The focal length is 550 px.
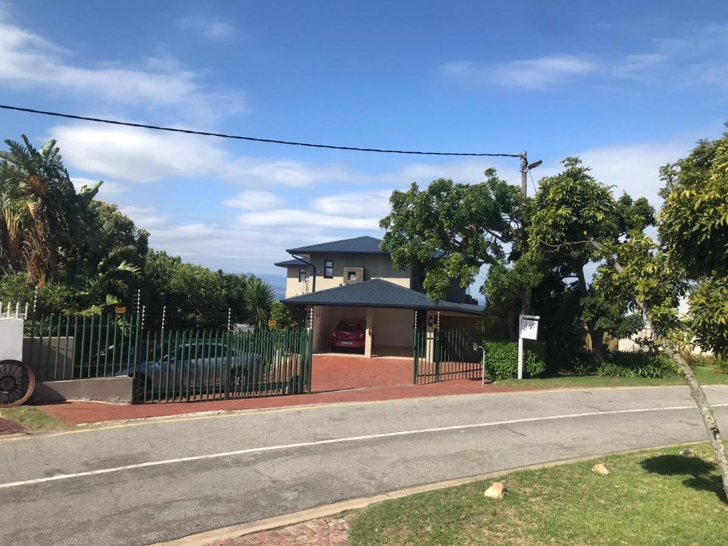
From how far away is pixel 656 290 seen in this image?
6.07 metres

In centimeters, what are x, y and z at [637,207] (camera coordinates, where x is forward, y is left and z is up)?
(1928, -961, 231)

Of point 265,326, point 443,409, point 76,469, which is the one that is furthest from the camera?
point 265,326

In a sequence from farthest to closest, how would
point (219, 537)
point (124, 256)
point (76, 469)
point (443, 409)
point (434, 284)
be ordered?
point (124, 256) > point (434, 284) > point (443, 409) > point (76, 469) > point (219, 537)

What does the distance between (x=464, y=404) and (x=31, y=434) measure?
30.6ft

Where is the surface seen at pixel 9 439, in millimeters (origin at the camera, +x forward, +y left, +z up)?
(9086, 5865, -2755)

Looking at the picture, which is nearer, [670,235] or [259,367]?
[670,235]

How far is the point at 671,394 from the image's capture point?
16578 mm

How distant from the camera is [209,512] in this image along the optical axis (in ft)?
19.9

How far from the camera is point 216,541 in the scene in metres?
5.37

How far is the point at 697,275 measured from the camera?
5.76 m

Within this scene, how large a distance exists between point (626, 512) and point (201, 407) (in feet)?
30.7

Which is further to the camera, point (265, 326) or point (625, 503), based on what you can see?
point (265, 326)

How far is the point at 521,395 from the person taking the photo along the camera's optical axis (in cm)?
1562

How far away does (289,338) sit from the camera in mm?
14664

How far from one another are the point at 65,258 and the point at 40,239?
3212 millimetres

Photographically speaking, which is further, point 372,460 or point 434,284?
point 434,284

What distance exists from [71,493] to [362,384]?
11723 millimetres

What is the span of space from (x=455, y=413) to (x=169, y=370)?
6.83 metres

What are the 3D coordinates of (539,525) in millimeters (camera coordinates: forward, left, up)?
(5590, -1787, -2565)

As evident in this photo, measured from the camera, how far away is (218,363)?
13852mm

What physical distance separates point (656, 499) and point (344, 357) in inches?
792

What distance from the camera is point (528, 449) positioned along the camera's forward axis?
9.29 meters
